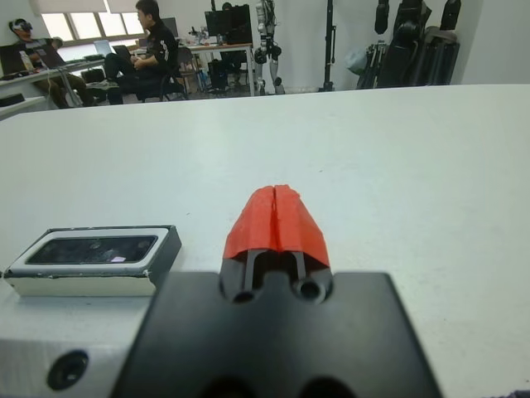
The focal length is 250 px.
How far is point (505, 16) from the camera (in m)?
1.403
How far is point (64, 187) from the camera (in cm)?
29.3
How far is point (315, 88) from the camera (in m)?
2.605
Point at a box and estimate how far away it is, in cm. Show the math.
Location: (84, 285)
Edges: (10, 264), (174, 260)
Size in the image = √((174 − 10)² + (264 − 260)²) = 164 px
True size ≈ 10.5 cm
Distance = focal length × true size / size in the image = 250 × 10.5 / 164 = 16.0 cm
